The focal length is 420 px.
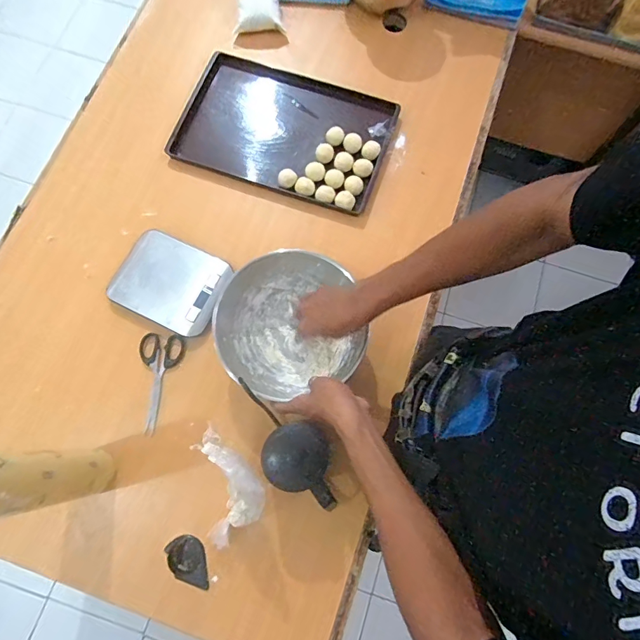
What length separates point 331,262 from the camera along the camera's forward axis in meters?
0.63

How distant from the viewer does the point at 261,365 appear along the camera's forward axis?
2.134 ft

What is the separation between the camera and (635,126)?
0.94 metres

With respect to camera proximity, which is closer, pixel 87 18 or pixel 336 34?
pixel 336 34

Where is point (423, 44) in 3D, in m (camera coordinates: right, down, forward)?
(0.204, -0.545, 0.832)

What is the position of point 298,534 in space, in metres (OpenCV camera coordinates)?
(-0.032, 0.311, 0.609)

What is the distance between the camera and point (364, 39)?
817mm

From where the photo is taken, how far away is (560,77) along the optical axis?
913mm

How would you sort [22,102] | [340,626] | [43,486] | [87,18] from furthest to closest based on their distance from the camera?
[87,18]
[22,102]
[340,626]
[43,486]

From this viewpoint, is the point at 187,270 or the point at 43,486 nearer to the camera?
the point at 43,486

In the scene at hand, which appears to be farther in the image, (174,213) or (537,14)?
(537,14)

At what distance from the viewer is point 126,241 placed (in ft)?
2.38

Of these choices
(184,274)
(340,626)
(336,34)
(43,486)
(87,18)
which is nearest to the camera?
(43,486)

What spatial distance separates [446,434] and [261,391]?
0.933ft

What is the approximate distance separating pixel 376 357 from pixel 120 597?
49.4cm

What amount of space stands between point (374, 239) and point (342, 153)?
161mm

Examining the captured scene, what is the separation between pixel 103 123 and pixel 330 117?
41.5 cm

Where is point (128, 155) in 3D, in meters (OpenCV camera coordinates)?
(-0.347, -0.298, 0.763)

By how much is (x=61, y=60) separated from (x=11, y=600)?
185.1 cm

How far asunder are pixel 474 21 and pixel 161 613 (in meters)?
1.15

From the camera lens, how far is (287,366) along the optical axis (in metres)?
0.66

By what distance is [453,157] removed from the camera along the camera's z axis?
76.1 cm

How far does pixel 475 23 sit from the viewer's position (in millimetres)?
833
